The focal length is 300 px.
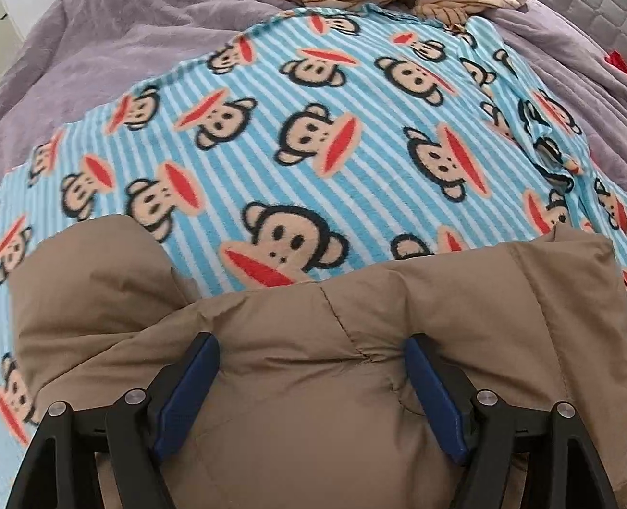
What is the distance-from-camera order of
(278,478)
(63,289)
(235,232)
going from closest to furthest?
(278,478)
(63,289)
(235,232)

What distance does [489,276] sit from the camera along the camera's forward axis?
10.6cm

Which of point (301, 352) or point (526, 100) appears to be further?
point (526, 100)

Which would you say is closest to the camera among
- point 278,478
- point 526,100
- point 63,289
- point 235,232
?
point 278,478

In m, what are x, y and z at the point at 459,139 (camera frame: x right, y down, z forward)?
(0.138, -0.109, 0.242)

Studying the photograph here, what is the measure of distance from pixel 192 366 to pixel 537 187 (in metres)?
0.305

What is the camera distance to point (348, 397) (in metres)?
0.097

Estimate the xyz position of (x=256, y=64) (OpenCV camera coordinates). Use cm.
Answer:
(-6.8, -22.9, 30.1)

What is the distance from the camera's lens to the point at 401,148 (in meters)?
0.235

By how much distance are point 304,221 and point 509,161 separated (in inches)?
8.21

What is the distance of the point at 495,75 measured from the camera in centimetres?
27.1

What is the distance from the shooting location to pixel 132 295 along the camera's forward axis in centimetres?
11.1

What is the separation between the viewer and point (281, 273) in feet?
0.631

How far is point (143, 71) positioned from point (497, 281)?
47.9 centimetres

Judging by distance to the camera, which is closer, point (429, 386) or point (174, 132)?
point (429, 386)

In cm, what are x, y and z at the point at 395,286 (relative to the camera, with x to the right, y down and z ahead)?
(3.1, 1.2, 11.0)

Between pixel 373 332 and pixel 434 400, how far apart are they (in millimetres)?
36

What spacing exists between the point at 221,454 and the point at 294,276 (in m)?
0.124

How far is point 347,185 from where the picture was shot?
22.1 centimetres

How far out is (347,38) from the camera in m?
0.299

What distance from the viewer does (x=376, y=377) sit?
103 mm

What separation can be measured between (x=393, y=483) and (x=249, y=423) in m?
0.054

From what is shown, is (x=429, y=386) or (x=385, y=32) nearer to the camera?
(x=429, y=386)
